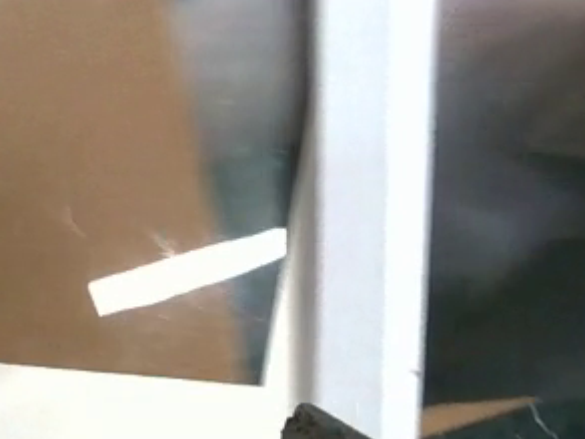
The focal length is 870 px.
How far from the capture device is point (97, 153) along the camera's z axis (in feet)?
0.755

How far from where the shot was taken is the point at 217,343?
9.83 inches

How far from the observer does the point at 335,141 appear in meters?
0.235

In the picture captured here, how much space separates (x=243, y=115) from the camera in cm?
24.5

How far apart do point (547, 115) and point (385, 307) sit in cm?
8.3

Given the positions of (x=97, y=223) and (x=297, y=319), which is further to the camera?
(x=297, y=319)

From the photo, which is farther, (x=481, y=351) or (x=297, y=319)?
(x=481, y=351)

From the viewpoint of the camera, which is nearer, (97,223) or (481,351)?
(97,223)

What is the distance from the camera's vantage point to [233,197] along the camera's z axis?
247 millimetres

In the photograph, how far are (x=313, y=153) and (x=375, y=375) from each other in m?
0.063

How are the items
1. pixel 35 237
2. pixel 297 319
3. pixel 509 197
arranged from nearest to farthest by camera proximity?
pixel 35 237
pixel 297 319
pixel 509 197

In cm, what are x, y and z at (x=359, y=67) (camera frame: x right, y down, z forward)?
(1.5, -3.7, 23.0)

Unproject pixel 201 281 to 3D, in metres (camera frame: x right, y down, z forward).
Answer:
(-0.026, 0.017, 0.246)

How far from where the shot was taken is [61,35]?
223mm

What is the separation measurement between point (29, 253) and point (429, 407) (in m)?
0.134

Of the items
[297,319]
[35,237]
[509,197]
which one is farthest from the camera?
[509,197]

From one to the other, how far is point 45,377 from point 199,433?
4.9 cm

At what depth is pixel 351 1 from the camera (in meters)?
0.228

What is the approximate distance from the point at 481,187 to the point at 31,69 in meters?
0.136

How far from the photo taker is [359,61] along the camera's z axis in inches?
9.05

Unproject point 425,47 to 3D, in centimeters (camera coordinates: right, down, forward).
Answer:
(3.1, -4.2, 23.3)

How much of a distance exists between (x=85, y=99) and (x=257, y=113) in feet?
0.157

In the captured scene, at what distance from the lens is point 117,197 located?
0.766ft
